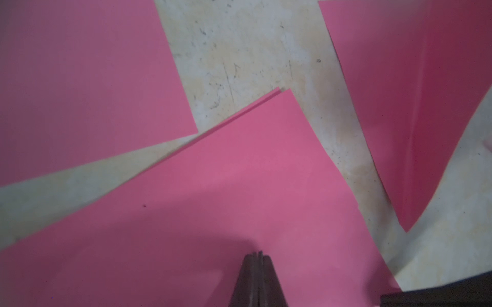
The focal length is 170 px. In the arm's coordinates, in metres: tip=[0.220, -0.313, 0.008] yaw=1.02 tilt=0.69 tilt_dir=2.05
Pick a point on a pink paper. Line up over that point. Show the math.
Pink paper: at (252, 190)
Where the gripper would land: (250, 256)
Gap right in the picture ≈ -0.001 m
Gap up in the picture ≈ 0.034 m
Picture right, in the arm's axes = (cos(yaw), sin(yaw)) = (cos(1.02), sin(1.02)) = (0.523, 0.852)
Picture up, in the arm's axes = (-sin(yaw), cos(yaw)) = (-0.852, 0.523)
Move = gap right * picture right + gap up * picture up = -0.001 * (0.523, 0.852) + 0.034 * (-0.852, 0.523) = (-0.029, 0.017) m
New position = tip + move = (0.220, -0.313) + (-0.029, 0.017) = (0.191, -0.296) m
Length of the move = sqrt((-0.029)^2 + 0.017^2) = 0.034 m
Already lined up (within 0.02 m)? 0.034 >= 0.02, so no
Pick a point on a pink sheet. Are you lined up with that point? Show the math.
Pink sheet: at (414, 49)
Where the gripper would land: (250, 256)
Gap right in the picture ≈ 0.170 m
Gap up in the picture ≈ 0.159 m
Picture right, in the arm's axes = (cos(yaw), sin(yaw)) = (cos(1.02), sin(1.02)) = (0.523, 0.852)
Picture up, in the arm's axes = (-sin(yaw), cos(yaw)) = (-0.852, 0.523)
Move = gap right * picture right + gap up * picture up = 0.170 * (0.523, 0.852) + 0.159 * (-0.852, 0.523) = (-0.047, 0.228) m
New position = tip + move = (0.220, -0.313) + (-0.047, 0.228) = (0.173, -0.085) m
Length of the move = sqrt((-0.047)^2 + 0.228^2) = 0.233 m
Lined up (within 0.02 m)? 0.233 >= 0.02, so no
